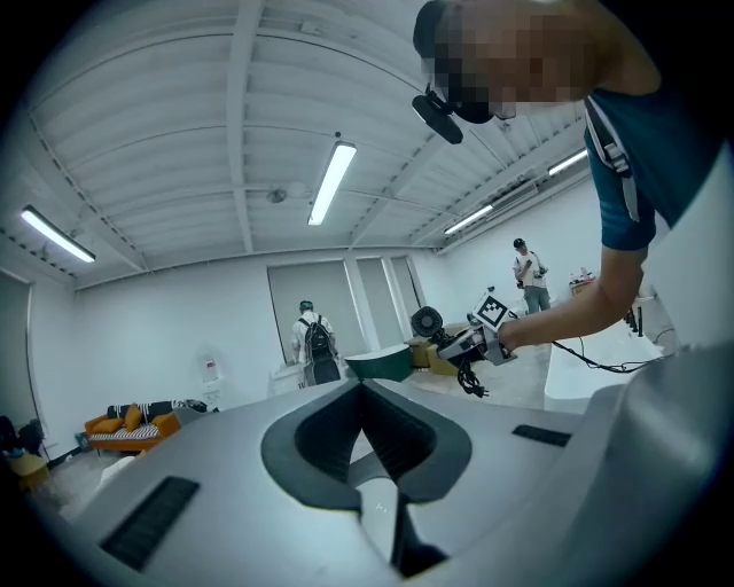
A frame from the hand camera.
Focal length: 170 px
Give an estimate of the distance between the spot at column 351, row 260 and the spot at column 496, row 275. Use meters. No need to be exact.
3.74

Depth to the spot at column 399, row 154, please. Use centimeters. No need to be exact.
169

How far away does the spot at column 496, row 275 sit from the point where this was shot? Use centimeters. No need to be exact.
390

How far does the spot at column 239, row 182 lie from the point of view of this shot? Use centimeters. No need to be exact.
124

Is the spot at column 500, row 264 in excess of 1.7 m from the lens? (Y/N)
Y

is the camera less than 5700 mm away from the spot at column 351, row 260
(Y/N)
Y

